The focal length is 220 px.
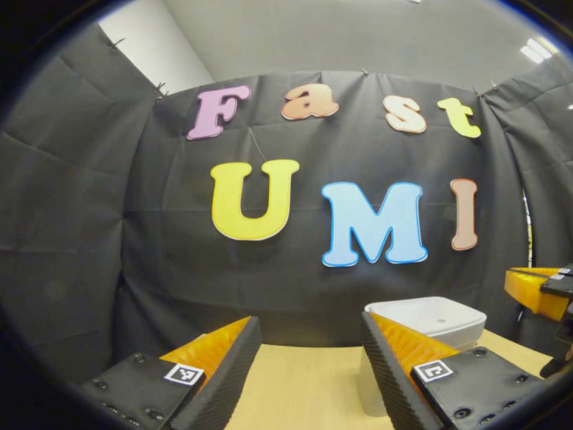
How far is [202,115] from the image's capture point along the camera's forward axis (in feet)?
3.237

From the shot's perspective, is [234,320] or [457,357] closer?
[457,357]

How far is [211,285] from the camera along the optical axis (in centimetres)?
81.3

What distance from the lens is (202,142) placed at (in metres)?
0.936

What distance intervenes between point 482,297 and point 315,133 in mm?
1151

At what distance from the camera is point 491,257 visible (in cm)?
64.9

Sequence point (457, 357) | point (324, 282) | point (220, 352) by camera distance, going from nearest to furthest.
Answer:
1. point (457, 357)
2. point (220, 352)
3. point (324, 282)

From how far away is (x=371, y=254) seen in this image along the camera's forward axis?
736mm

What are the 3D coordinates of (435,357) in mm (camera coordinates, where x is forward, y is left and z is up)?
(69, -74, -83)

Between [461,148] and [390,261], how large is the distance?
0.723 m

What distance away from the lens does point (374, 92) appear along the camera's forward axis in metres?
0.867

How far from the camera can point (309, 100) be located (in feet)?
2.996

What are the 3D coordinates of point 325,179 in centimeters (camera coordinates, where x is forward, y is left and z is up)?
(81.9, -14.8, 15.4)

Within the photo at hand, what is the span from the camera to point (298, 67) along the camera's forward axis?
191.0 centimetres

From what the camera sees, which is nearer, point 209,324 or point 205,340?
point 205,340

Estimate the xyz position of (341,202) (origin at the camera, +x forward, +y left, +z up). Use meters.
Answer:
(0.778, -0.202, 0.053)

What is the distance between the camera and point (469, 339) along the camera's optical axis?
241mm

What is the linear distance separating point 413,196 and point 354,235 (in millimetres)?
297

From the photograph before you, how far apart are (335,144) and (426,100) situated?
63.7cm

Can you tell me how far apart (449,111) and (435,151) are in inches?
14.48

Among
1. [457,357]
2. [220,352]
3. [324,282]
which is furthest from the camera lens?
[324,282]

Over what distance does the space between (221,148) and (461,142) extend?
1.151 m
